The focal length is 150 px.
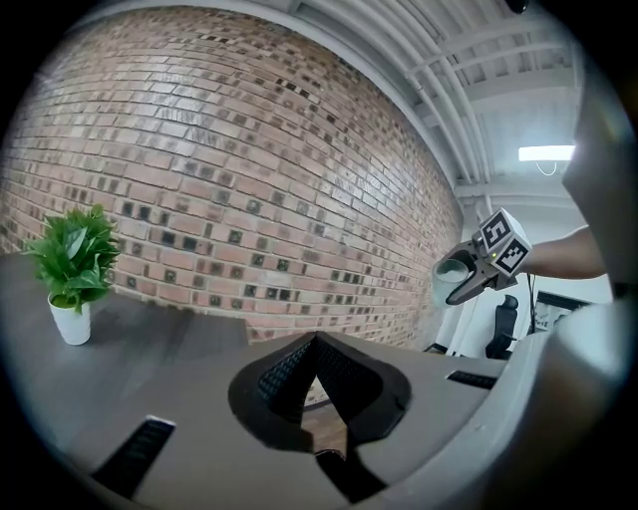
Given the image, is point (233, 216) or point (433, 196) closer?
point (233, 216)

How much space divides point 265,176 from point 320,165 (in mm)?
243

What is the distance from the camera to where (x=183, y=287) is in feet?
1.319

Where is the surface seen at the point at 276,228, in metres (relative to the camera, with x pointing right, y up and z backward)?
(-0.154, 0.094, -0.541)

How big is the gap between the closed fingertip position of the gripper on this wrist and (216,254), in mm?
489

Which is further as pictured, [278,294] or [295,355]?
[278,294]

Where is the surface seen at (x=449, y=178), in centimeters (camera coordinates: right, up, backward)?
(166.7, 96.3, -144.3)

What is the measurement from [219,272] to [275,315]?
27.6cm

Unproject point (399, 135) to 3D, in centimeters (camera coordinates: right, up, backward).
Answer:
(58.6, 86.0, -84.9)

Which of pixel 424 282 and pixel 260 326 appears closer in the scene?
pixel 260 326

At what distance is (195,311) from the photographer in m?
0.427

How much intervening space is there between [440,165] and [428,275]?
1.238 meters

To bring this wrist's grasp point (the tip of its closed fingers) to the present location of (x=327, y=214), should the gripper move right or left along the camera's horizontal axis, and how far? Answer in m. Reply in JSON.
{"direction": "right", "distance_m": 0.031}

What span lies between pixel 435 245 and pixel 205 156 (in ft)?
6.009

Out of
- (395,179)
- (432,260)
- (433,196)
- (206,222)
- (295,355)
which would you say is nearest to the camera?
(295,355)

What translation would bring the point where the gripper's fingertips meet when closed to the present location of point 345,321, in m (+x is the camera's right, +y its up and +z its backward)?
(0.141, -0.319, -0.673)

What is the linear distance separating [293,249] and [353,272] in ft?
1.138

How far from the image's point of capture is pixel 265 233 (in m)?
0.523

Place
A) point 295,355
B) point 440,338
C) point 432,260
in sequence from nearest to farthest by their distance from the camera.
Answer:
point 295,355 < point 432,260 < point 440,338

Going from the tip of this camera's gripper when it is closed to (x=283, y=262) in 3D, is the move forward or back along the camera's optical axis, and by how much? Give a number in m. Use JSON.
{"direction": "forward", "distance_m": 0.461}

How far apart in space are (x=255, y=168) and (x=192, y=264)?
39.3 centimetres

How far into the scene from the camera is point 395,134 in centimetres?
82.5

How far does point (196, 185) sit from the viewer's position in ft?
1.264

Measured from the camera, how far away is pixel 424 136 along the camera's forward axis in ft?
3.450

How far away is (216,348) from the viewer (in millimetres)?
320

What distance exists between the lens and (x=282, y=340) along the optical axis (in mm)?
96

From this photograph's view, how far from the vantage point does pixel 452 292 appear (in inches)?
9.02
